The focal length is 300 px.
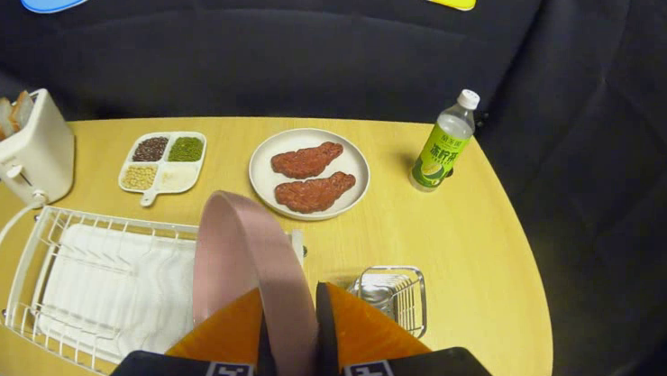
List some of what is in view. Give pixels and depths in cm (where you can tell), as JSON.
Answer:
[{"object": "white toaster", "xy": [30, 153]}, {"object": "pink plate", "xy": [250, 265]}, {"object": "small wire basket", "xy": [394, 298]}, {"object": "wooden table", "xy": [464, 246], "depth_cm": 42.8}, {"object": "white wire dish rack", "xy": [95, 284]}, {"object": "green-labelled bottle", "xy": [443, 142], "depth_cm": 41.3}]

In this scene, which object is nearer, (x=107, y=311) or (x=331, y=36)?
(x=107, y=311)

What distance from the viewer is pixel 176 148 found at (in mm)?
482

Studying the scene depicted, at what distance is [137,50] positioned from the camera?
433mm

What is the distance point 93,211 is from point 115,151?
0.168 meters

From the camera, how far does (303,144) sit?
535 mm

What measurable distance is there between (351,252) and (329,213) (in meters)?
0.077

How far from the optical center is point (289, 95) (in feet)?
2.048

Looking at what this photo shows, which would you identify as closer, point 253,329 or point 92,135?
point 253,329

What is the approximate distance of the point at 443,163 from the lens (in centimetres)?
44.0

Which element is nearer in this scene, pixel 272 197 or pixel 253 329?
pixel 253 329

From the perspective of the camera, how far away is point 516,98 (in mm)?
743

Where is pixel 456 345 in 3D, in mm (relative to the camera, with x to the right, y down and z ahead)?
(167, 238, 310)

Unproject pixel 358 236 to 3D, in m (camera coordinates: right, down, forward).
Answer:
(0.037, 0.081, 0.424)

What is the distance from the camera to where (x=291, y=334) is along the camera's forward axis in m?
0.093

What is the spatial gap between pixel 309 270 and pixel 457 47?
2.147ft

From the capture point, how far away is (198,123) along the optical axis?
1.812ft

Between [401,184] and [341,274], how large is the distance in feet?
0.733
